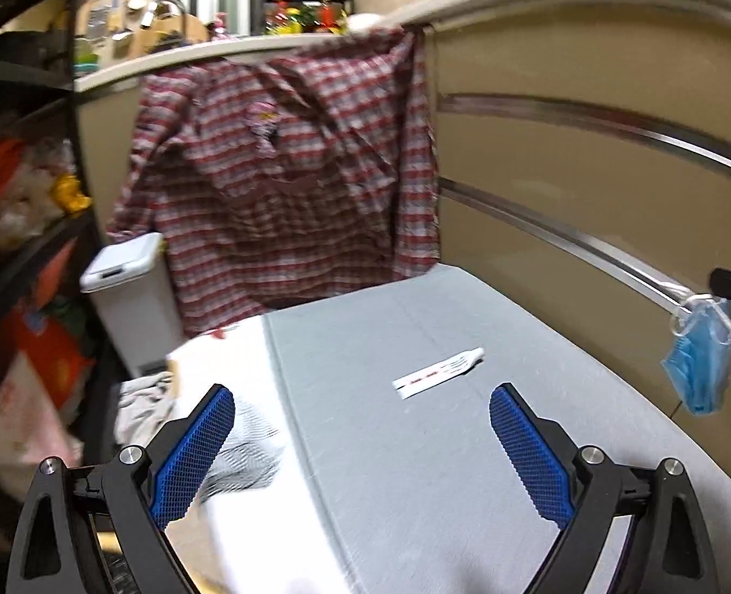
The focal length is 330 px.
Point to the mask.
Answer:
(699,369)

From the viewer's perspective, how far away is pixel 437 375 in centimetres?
37.2

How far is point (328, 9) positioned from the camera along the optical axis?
39.12 inches

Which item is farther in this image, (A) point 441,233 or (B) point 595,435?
(A) point 441,233

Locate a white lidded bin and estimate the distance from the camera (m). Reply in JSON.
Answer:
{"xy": [131, 293], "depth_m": 0.623}

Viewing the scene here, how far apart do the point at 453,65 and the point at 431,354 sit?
52.3cm

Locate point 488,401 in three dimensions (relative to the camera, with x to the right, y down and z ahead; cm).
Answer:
(13.6, 11.5, 33.6)

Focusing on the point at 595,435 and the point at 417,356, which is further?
the point at 417,356

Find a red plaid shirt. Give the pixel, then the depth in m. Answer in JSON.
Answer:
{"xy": [282, 186], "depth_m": 0.817}

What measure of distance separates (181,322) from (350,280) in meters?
0.522

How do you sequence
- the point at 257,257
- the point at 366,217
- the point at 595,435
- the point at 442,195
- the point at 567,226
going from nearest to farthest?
the point at 595,435, the point at 567,226, the point at 442,195, the point at 366,217, the point at 257,257

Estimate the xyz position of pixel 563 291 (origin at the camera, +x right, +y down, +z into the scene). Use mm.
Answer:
(296, -8, 434)

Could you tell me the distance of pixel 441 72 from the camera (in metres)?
0.534

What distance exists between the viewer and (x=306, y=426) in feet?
1.035

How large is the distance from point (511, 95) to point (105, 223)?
1.010 m

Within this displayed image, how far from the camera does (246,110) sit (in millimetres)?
739

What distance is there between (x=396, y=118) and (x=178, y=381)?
2.106ft

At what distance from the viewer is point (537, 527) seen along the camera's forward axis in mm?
203

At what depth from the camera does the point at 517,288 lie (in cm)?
52.5

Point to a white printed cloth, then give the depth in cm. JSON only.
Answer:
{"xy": [255, 455], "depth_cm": 27.4}

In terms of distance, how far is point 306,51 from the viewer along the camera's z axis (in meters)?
0.622

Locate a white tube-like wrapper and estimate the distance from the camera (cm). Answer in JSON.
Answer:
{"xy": [438, 372], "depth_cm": 37.5}
